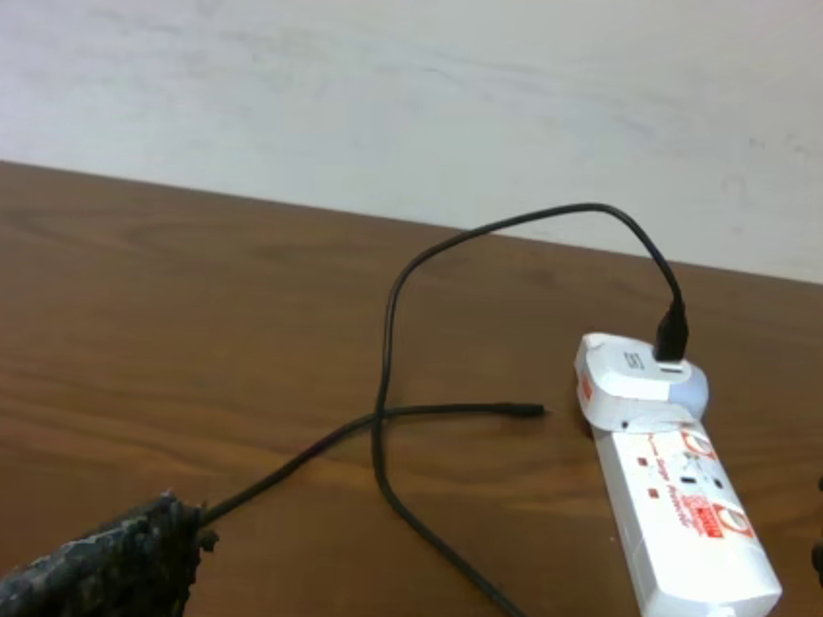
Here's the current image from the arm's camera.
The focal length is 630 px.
1. If you want to line up with the white adapter located at <701, 571>, is it a left or a right move? Return JSON.
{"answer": "right"}
2. From the tips of the fingers, how far forward along the approach axis is the white adapter located at <701, 571> (meters)? Return JSON.
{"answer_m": 0.134}
